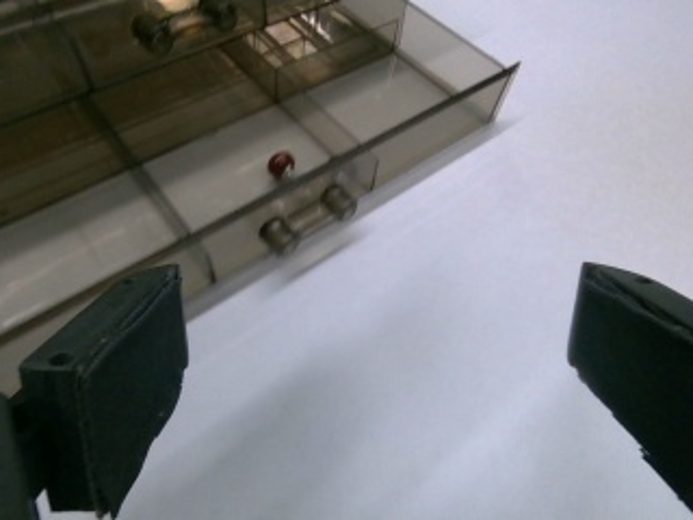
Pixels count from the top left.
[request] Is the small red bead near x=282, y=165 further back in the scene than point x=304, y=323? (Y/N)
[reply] Y
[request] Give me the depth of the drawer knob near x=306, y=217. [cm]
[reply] 16.0cm
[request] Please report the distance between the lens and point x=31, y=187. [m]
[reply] 0.172m
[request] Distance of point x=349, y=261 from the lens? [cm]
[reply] 17.2cm
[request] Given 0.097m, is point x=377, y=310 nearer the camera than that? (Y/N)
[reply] N
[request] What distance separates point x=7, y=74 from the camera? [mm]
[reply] 136mm
